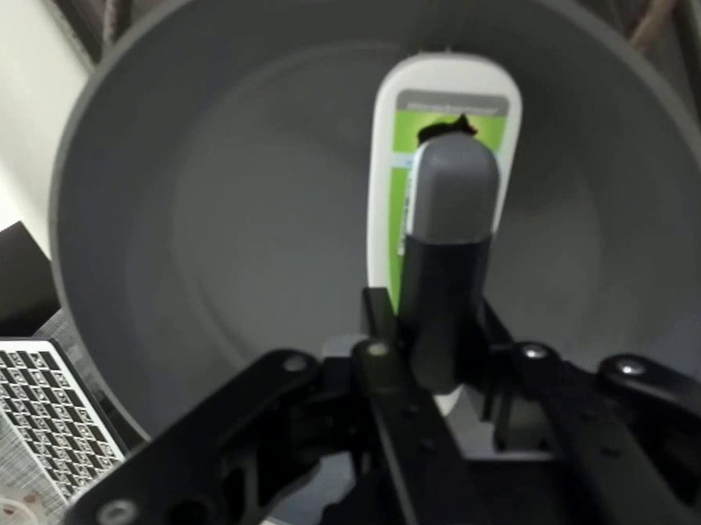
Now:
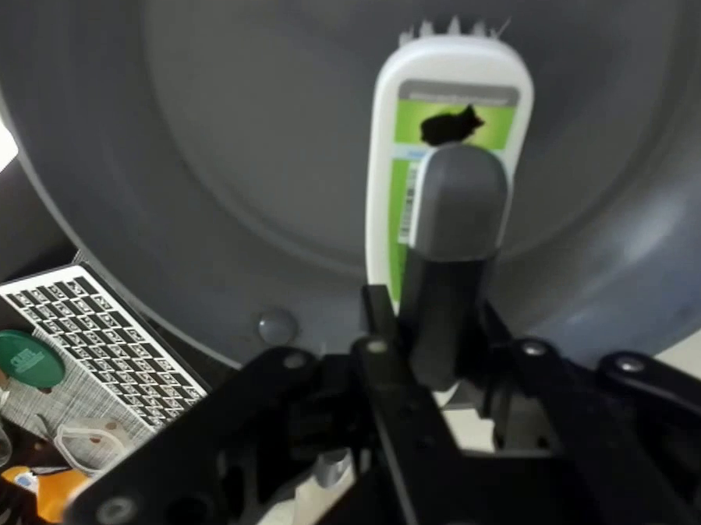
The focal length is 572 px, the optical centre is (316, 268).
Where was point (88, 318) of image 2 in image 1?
[40, 390]
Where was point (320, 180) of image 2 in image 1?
[300, 339]
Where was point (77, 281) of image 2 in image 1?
[41, 354]
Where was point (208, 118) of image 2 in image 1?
[220, 278]
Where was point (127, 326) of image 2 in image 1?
[79, 406]
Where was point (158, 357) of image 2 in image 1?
[102, 441]
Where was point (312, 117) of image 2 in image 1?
[304, 291]
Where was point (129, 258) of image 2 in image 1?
[128, 383]
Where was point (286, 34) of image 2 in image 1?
[297, 231]
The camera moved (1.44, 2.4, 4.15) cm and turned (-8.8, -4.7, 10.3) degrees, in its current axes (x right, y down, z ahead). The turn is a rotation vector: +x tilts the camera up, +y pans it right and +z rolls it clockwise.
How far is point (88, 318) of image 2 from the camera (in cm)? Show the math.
Same point in image 1: (40, 390)
Lens distortion: small
With the camera's turn undone = (40, 390) rotated by (8.8, 4.7, -10.3) degrees = (119, 339)
Disparity in x = 119 - 88 = 31 px
Pixels from centre = 119 - 316 = -197 px
Depth = (focal length · move right - pixels from centre · move ahead) / disparity = (572 · 1.44 - (-197) · 4.15) / 31 = (823.68 - (-817.55)) / 31 = 1641.23 / 31 = 52.9 cm
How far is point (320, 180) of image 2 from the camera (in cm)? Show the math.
Same point in image 1: (300, 339)
Lens distortion: small
With the camera's turn undone = (300, 339) rotated by (8.8, 4.7, -10.3) degrees = (352, 249)
Disparity in y = 249 - 180 = 69 px
Pixels from centre = 249 - 268 = -19 px
Depth = (focal length · move down - pixels from centre · move ahead) / disparity = (572 · 2.4 - (-19) · 4.15) / 69 = (1372.8 - (-78.85)) / 69 = 1451.65 / 69 = 21.0 cm
